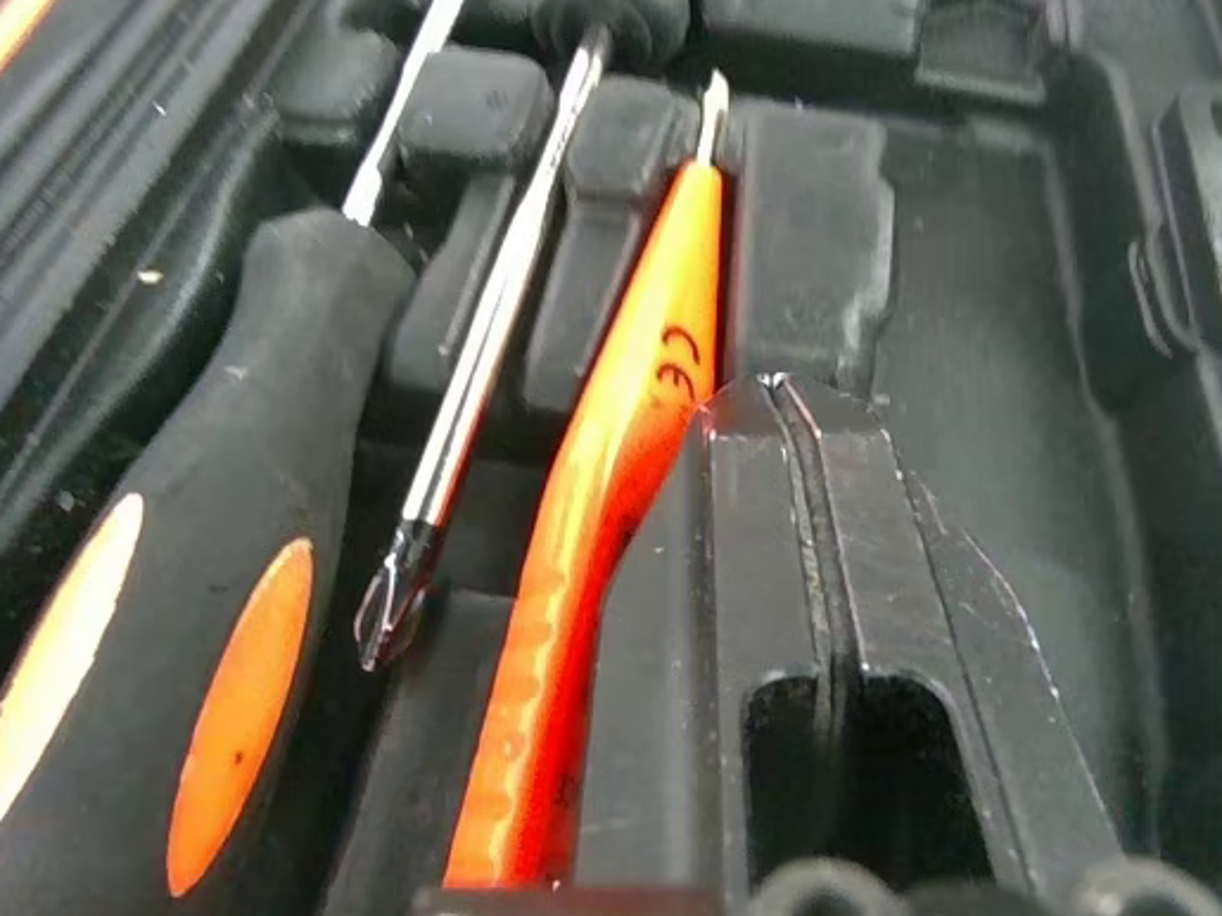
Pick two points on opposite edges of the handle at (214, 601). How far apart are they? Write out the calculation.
Real size ≈ 2.2 cm
Endpoints: (86, 542), (312, 647)
Size in pixels = √((312 - 86)² + (647 - 542)²) = 249 px
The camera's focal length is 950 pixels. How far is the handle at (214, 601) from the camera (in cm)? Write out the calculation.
Depth = focal length × real size / size in pixels = 950 × 2.2 / 249 = 8.4 cm
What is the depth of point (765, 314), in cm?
10.7
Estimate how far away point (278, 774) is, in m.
0.090
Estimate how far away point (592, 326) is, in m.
0.111
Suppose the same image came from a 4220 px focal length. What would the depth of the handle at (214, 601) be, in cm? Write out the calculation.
Depth = focal length × real size / size in pixels = 4220 × 2.2 / 249 = 37.3 cm
